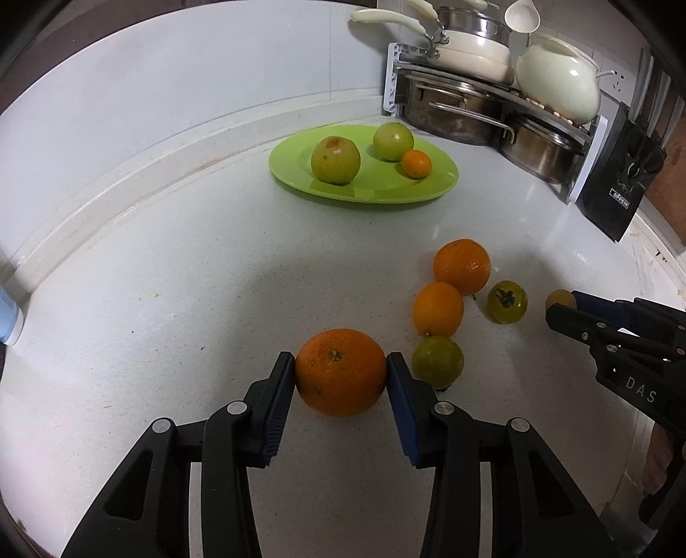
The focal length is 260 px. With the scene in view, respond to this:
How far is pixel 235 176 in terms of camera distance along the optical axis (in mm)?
277

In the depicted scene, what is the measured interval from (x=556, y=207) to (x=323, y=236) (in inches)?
13.67

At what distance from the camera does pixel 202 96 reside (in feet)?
0.782

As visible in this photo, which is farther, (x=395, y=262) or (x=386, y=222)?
(x=386, y=222)

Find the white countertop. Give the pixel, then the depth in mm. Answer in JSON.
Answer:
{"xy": [172, 300], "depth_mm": 167}

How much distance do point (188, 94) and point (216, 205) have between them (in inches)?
7.00

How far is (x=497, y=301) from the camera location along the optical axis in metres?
0.149

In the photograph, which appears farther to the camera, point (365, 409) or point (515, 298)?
point (515, 298)

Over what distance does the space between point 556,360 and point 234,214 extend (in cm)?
30.0

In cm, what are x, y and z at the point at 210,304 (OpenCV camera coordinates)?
(-9.0, 0.9, 16.7)

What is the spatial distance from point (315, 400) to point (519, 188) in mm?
383

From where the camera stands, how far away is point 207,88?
0.772ft

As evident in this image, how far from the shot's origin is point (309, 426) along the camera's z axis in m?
0.122

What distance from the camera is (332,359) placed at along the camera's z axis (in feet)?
0.330

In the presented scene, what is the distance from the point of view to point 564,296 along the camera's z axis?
13.6cm

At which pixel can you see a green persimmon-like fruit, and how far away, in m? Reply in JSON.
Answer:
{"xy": [506, 301], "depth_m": 0.144}

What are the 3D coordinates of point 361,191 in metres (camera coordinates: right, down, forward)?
(0.019, -0.094, 0.235)

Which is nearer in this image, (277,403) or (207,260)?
(277,403)

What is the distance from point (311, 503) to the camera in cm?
9.6
